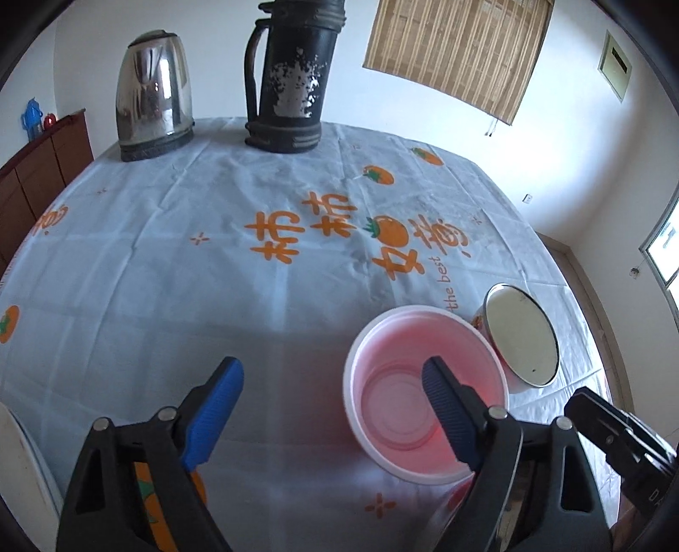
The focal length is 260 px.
Q1. Would you say point (x=479, y=459) or point (x=318, y=197) is farther from the camera?
A1. Point (x=318, y=197).

Q2. Determine whether point (x=139, y=196) is positioned at a distance of less than 5.4 inches from the camera. True or false?
A2. False.

Q3. i need the depth for point (x=414, y=243)
A3. About 11.6 inches.

Q4. Quick check: how far is point (x=191, y=142) from point (x=480, y=373)?
A4. About 21.7 inches.

Q5. Estimate how far point (x=318, y=197) lies from point (x=446, y=497) in the physical scene.
A5. About 13.4 inches.

